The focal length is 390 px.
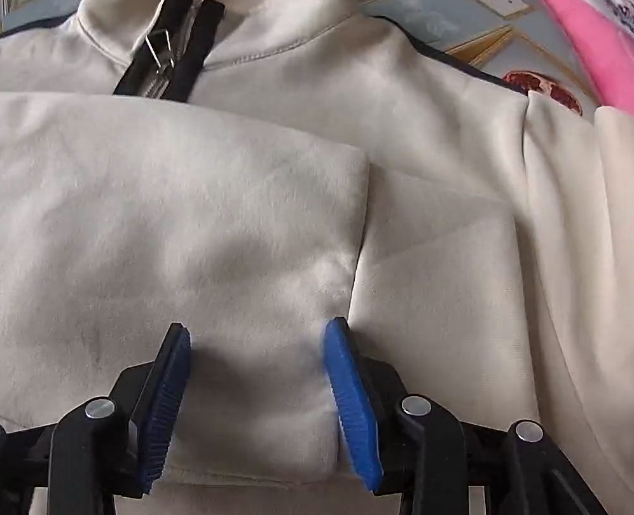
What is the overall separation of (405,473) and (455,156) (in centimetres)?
12.8

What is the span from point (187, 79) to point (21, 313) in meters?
0.128

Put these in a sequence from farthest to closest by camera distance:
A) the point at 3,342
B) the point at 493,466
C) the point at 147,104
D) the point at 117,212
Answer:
1. the point at 147,104
2. the point at 117,212
3. the point at 3,342
4. the point at 493,466

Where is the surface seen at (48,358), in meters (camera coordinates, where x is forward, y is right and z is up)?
(0.091, -0.076, -0.031)

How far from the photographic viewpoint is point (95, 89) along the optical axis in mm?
158

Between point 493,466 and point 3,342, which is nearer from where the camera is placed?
point 493,466

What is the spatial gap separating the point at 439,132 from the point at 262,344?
116 millimetres

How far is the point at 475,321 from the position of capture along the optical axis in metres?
0.116

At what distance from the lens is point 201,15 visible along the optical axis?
0.181 metres

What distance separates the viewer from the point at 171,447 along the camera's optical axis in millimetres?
93

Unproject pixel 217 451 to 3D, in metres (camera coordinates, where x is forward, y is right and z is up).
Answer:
(0.095, -0.025, -0.053)

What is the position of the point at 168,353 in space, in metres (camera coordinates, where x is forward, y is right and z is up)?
(0.091, -0.036, -0.025)

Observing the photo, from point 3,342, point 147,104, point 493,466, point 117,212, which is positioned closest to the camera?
point 493,466

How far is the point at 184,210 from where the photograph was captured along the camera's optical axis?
0.402 feet

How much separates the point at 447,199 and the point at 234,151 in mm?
79

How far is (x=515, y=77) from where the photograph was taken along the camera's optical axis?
0.199 metres

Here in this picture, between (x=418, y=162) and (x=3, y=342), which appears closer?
(x=3, y=342)

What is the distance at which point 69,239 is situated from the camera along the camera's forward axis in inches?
4.40

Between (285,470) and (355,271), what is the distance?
0.202 ft

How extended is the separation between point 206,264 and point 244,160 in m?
0.043

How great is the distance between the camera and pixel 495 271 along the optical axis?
0.124 metres

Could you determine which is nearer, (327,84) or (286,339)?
(286,339)

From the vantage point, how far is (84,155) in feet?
0.430
